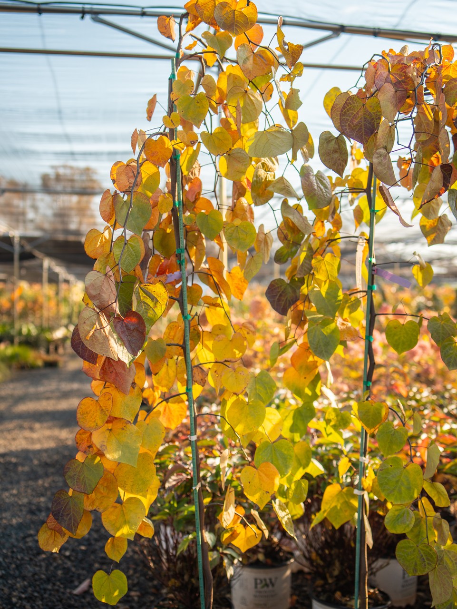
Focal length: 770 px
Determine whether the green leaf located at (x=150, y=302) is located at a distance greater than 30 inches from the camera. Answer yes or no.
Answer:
yes
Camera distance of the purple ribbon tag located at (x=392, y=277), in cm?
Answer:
Around 164 centimetres.
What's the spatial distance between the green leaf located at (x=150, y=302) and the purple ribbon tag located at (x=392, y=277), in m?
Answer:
Roughly 0.55 metres in a straight line.
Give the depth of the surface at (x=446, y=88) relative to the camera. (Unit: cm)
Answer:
Looks like 152 centimetres.
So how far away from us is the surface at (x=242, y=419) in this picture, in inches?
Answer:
60 inches.
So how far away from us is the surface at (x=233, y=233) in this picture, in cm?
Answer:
Somewhere near 158 centimetres.
